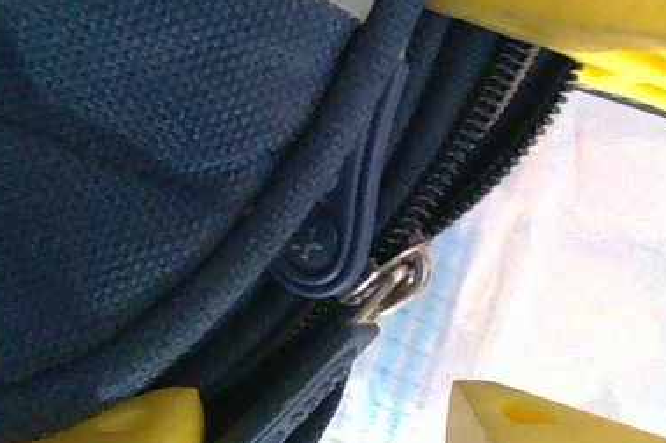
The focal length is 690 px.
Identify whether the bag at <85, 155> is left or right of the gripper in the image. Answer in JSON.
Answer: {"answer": "left"}
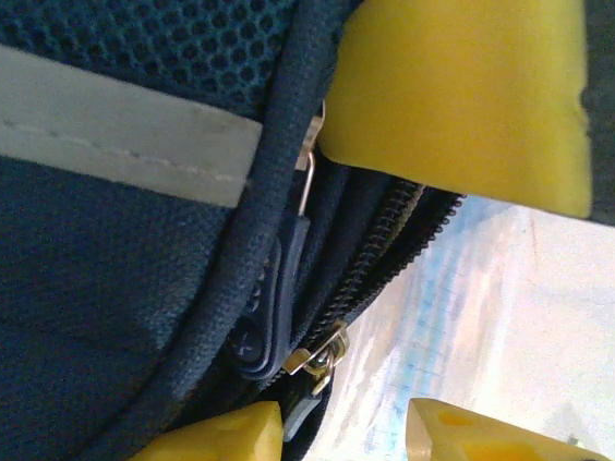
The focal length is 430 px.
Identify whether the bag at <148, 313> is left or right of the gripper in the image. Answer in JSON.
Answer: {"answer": "left"}
